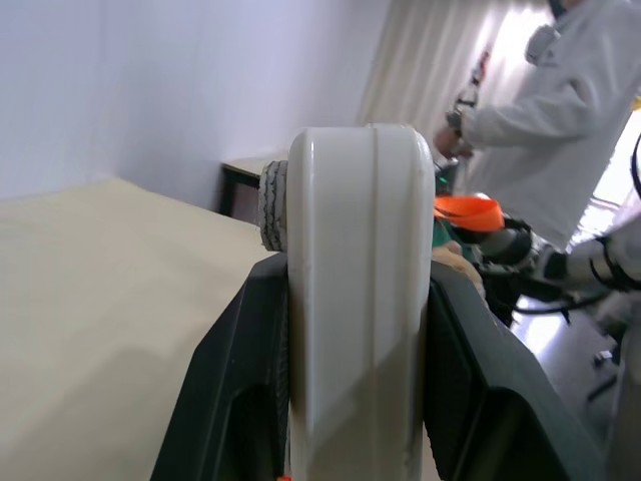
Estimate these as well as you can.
Can you tell how far the spot at (256, 275) is from the camera? A rough figure will do.

The camera is 8 cm from the spot at (256, 275).

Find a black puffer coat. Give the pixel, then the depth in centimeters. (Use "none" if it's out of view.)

none

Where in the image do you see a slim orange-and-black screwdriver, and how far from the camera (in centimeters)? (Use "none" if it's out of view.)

none

Find the real distance, not the image one, between the white coat at (561, 120) and the spot at (604, 111). A rough figure will do. (Use "none" if it's out of view.)

That's roughly 10 cm.

